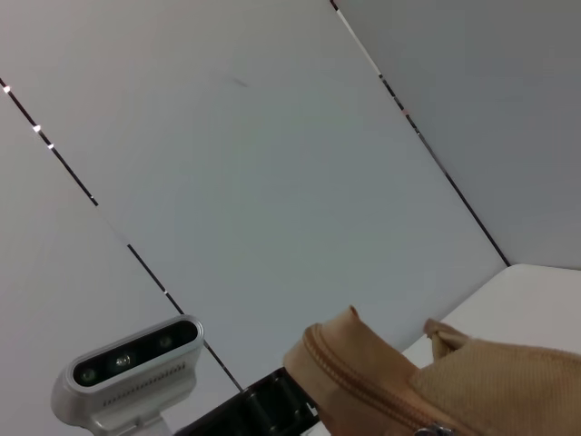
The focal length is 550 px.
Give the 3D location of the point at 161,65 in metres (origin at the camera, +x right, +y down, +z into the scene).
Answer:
(-0.170, -0.192, 0.694)

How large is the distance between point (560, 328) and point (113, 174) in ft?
1.776

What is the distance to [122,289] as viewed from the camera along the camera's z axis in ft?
2.289

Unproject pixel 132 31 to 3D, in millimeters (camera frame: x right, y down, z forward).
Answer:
(-202, -232, 684)

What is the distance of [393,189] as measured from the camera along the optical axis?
2.516ft

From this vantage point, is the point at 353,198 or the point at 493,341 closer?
the point at 493,341

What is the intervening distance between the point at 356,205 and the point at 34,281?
42.0 centimetres

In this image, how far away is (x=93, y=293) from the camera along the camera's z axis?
690mm

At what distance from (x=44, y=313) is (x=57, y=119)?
0.778 ft

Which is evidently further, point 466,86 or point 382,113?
point 382,113

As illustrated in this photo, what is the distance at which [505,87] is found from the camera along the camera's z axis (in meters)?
0.593

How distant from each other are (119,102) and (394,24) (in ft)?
1.150

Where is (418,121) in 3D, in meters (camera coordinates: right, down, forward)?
(0.167, -0.134, 0.753)

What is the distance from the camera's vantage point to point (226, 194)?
72.0cm

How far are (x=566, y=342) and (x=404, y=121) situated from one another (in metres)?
0.358

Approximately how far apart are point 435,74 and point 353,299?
31.3 cm

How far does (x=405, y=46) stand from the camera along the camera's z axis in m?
0.680

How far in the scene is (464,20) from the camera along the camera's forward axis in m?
0.581

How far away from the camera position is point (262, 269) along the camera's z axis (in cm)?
73.5

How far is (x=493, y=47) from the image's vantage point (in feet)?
1.878
